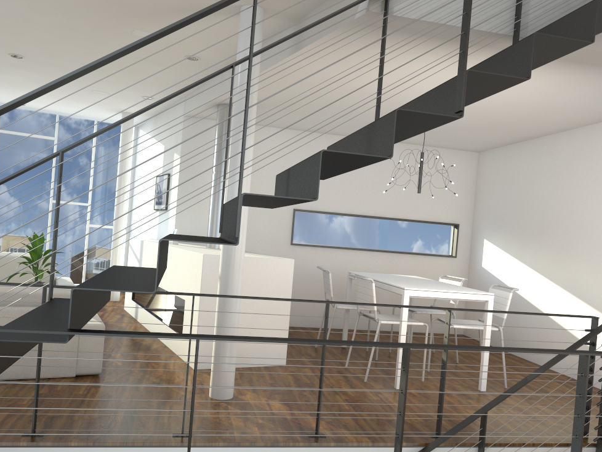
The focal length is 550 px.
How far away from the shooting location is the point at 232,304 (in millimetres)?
3319

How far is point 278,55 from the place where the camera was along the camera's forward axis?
12.3 ft

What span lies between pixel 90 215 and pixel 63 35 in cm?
400

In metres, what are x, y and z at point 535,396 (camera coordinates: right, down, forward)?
(1.73, 1.25, 3.99)

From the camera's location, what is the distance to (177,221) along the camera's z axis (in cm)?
586

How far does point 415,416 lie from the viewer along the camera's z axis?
329 centimetres

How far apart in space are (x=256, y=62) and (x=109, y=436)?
224 centimetres

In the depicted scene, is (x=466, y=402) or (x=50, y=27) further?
(x=50, y=27)

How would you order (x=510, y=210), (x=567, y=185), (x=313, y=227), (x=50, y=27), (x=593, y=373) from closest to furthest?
(x=593, y=373)
(x=50, y=27)
(x=567, y=185)
(x=510, y=210)
(x=313, y=227)

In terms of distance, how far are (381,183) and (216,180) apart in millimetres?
2114

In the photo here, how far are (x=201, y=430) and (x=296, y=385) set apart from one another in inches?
45.0

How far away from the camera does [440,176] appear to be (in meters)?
6.48

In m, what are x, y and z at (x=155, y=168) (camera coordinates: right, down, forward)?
(-1.82, -0.72, 6.85)

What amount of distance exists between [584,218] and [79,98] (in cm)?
547

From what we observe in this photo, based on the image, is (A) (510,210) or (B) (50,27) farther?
(A) (510,210)

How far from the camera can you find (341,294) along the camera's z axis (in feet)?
20.5

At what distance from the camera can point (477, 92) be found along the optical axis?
2153 millimetres

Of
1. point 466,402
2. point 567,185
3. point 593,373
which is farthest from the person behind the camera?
point 567,185

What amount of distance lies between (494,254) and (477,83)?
14.3 feet

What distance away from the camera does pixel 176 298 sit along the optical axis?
4491 mm

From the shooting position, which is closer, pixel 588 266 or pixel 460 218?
pixel 588 266

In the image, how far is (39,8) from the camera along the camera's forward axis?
3.68m

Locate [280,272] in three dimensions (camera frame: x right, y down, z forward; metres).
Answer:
(-0.16, 0.36, 4.26)
